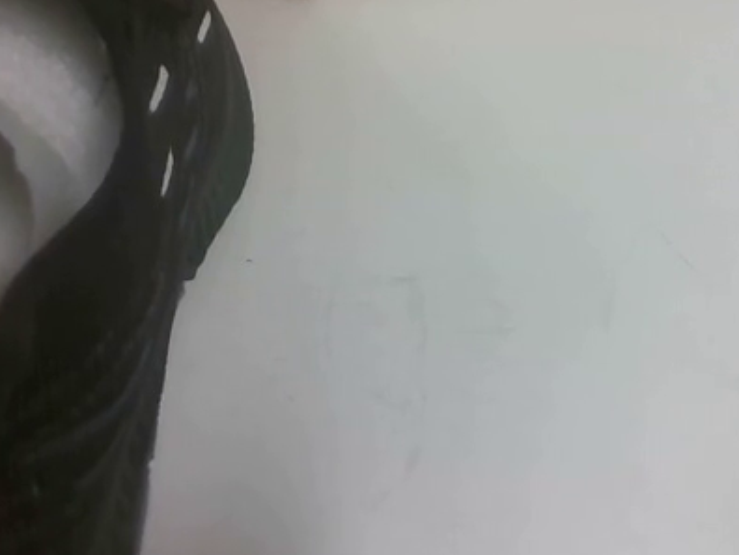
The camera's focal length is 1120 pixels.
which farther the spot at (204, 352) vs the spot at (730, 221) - The spot at (730, 221).
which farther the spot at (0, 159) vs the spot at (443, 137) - The spot at (443, 137).
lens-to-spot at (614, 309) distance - 29.0 centimetres.
